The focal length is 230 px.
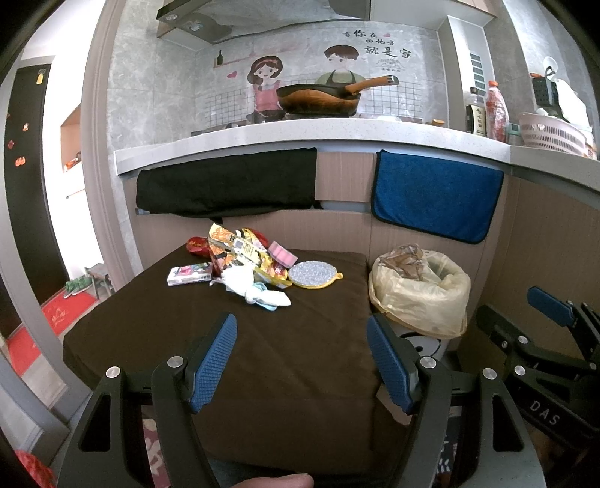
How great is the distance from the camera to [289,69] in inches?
34.68

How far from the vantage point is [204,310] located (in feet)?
1.299

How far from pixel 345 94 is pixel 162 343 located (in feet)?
2.635

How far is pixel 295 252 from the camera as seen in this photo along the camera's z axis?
63.6cm

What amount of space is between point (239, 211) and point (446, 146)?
574 mm

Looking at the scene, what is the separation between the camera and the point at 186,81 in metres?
0.911

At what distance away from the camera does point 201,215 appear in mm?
653

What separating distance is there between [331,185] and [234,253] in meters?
0.297

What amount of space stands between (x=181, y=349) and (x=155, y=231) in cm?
63.7

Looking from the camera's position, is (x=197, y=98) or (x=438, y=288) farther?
(x=197, y=98)

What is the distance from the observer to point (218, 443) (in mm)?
176

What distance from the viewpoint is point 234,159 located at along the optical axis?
0.574 m

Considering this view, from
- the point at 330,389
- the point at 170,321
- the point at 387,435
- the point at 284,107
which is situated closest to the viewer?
the point at 387,435

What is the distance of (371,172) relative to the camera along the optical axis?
524mm

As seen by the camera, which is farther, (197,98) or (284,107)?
(197,98)

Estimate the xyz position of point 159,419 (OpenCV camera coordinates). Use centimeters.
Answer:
(-4.1, 4.8, 4.4)

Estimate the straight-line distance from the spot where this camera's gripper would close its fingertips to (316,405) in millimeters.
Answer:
176

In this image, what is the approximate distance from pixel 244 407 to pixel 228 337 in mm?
193

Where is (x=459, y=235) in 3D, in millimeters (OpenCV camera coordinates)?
(431, -49, 518)

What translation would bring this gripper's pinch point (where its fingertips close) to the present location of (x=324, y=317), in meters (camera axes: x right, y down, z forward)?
(0.041, 0.074, 0.252)

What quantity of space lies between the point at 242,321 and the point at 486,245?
2.202 feet

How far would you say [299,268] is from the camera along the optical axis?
0.517 meters

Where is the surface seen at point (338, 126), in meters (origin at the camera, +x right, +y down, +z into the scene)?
(0.088, -0.294, 0.473)

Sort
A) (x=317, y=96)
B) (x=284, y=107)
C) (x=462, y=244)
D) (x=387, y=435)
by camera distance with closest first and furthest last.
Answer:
(x=387, y=435) < (x=462, y=244) < (x=317, y=96) < (x=284, y=107)

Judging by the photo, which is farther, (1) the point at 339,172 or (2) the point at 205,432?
(1) the point at 339,172

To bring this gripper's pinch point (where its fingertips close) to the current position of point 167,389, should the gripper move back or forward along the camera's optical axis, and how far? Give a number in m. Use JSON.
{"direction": "back", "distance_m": 0.075}

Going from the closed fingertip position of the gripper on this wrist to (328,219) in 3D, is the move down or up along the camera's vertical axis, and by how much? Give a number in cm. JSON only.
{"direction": "up", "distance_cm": 12.4}
